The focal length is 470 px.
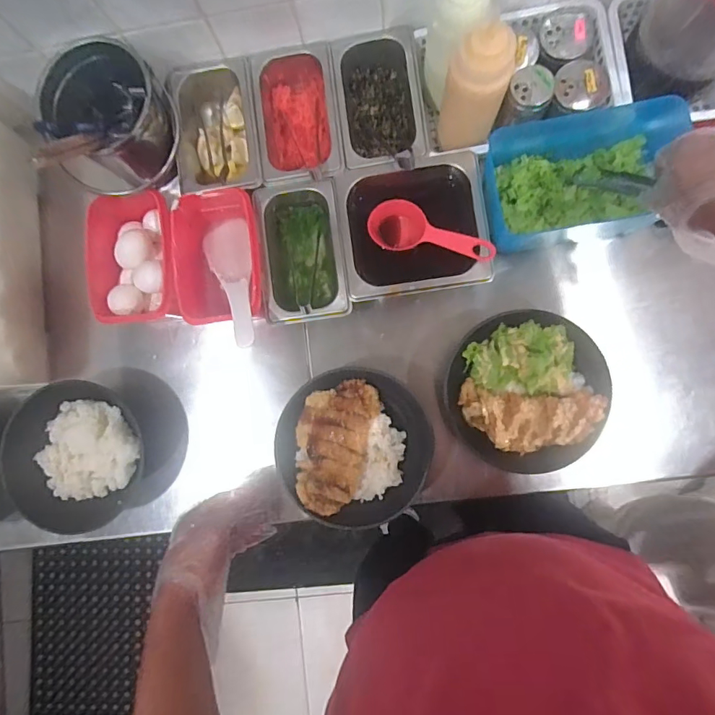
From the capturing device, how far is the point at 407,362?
63.5 centimetres

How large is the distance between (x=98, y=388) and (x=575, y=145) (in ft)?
2.195

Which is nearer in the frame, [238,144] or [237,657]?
[238,144]

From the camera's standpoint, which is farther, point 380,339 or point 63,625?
point 63,625

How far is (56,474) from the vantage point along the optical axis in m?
0.600

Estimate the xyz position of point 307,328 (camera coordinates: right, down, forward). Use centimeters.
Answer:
(-6.8, -3.9, 64.1)

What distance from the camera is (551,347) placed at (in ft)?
1.776

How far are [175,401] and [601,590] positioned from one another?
0.526 meters

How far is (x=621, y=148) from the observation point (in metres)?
0.579

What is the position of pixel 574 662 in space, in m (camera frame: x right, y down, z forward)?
(0.119, 0.167, 0.259)

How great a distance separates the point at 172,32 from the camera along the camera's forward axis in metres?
0.577

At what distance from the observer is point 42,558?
1.410 metres

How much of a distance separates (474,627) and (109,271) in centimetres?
56.5

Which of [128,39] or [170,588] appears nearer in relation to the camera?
[170,588]

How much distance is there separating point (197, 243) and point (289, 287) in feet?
0.428

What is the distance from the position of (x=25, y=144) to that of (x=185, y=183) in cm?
24.8

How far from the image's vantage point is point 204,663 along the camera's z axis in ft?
1.459

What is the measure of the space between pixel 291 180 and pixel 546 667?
1.822 ft

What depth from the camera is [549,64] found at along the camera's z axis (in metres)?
0.554

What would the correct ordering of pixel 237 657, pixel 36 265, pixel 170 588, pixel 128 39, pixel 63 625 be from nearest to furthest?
pixel 170 588 < pixel 128 39 < pixel 36 265 < pixel 237 657 < pixel 63 625

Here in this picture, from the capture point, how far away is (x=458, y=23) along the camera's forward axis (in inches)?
19.48

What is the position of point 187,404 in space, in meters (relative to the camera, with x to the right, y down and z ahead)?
(-0.234, 0.065, 0.651)

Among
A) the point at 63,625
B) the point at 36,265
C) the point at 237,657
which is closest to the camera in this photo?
the point at 36,265
